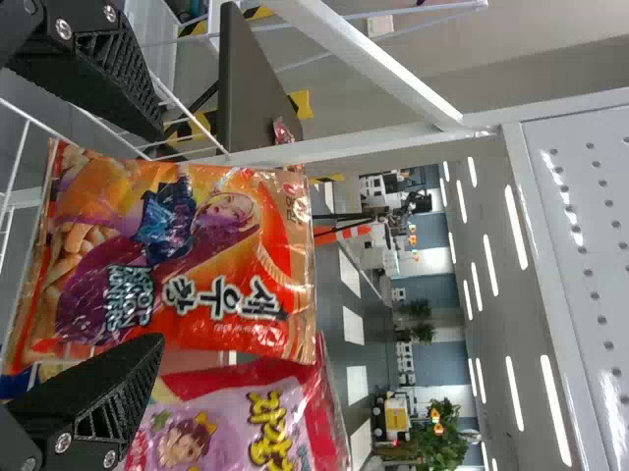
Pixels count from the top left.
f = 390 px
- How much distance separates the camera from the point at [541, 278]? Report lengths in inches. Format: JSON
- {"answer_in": 10.3}
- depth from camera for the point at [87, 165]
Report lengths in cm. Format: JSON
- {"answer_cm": 29.1}
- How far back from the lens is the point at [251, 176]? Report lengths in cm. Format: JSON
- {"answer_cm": 32.7}
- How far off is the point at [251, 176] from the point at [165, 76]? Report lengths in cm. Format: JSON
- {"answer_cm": 199.6}
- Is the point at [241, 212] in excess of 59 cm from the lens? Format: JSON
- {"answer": false}
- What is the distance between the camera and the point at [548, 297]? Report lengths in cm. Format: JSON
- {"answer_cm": 25.7}
